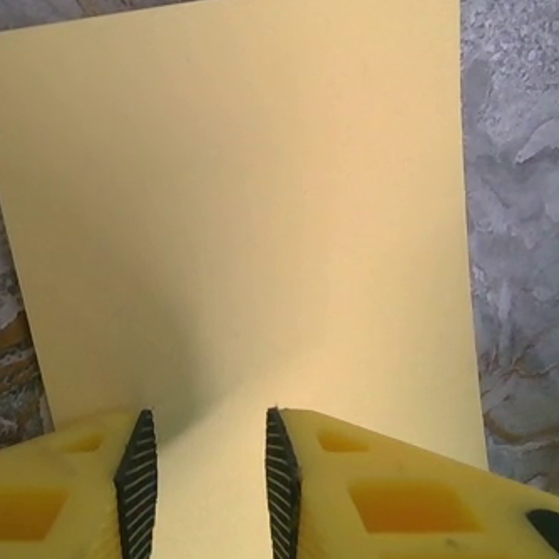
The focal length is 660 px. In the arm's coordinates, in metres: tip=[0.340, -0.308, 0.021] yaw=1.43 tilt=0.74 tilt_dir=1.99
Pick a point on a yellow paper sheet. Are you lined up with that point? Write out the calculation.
Yellow paper sheet: at (230, 173)
Going straight down, the gripper lands at: (178, 428)
Error right in the picture ≈ 0.009 m
Error up in the picture ≈ 0.038 m
Picture right, in the arm's axes = (cos(yaw), sin(yaw)) = (cos(1.43), sin(1.43)) = (0.140, 0.990)
Picture up, in the arm's axes = (-sin(yaw), cos(yaw)) = (-0.990, 0.140)
Move = error right × picture right + error up × picture up = 0.009 × (0.140, 0.990) + 0.038 × (-0.990, 0.140) = (-0.036, 0.014) m
Target = tip + move = (0.340, -0.308) + (-0.036, 0.014) = (0.304, -0.294) m
Length of the move = √((-0.036)² + 0.014²) = 0.039 m
Lined up (within 0.02 m)? 0.039 ≥ 0.02, so no
